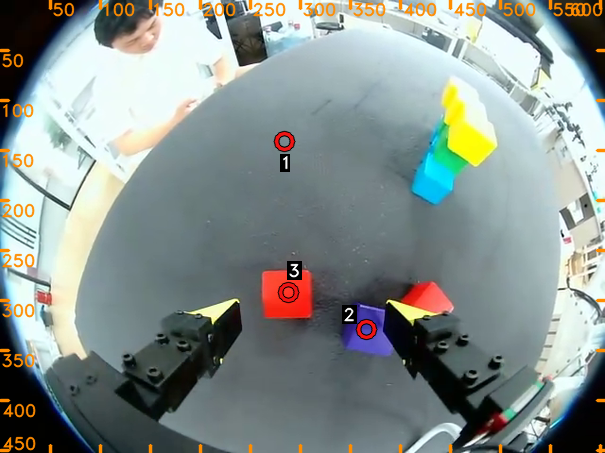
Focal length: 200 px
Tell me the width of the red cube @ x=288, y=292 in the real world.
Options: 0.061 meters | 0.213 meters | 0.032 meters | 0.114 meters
0.032 meters
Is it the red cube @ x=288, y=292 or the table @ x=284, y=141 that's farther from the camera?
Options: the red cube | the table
the table
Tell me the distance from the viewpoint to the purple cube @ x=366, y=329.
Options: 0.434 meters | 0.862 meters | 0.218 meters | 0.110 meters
0.110 meters
